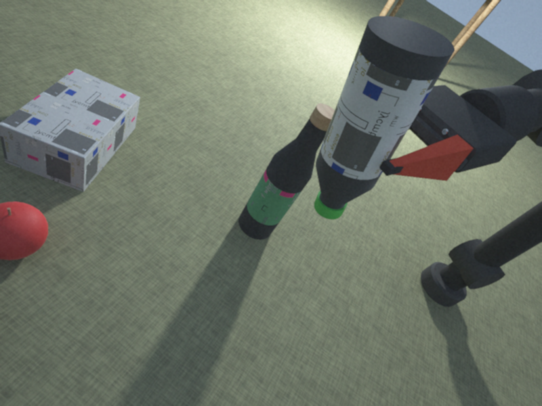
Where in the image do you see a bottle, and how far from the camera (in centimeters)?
(285, 177), 43.5 centimeters

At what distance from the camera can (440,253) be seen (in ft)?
2.339

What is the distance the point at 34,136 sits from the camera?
1.327 feet

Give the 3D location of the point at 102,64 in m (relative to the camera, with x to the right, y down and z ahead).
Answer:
(-0.330, -0.271, 0.653)

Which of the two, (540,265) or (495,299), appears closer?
(495,299)

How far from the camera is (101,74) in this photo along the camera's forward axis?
2.077 ft

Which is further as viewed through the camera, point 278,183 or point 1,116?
point 1,116

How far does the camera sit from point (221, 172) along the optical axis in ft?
1.955

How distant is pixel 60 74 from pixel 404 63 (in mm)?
615

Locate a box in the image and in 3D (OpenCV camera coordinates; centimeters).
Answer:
(70, 129), at (-26.1, -9.6, 43.3)

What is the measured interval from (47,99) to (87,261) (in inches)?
9.12

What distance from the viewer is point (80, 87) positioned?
1.612 feet

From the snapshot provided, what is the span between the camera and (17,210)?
0.348m

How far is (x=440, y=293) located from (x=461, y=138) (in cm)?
40.7

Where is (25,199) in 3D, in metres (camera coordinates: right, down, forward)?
(-0.308, -0.005, 0.418)

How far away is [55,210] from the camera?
0.425m

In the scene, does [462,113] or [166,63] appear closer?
[462,113]

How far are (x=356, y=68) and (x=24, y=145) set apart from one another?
0.411m

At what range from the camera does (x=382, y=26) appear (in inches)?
8.19
